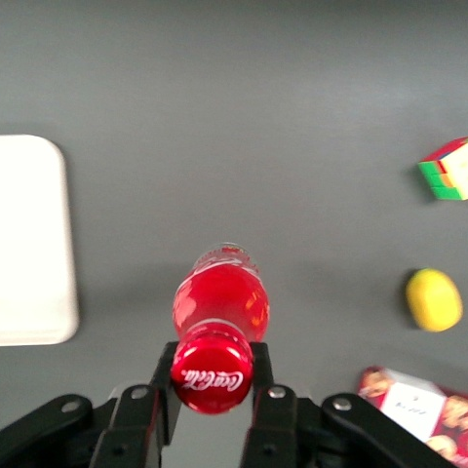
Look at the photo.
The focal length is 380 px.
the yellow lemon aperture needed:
63 millimetres.
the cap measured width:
27 millimetres.
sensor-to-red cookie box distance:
477 millimetres.
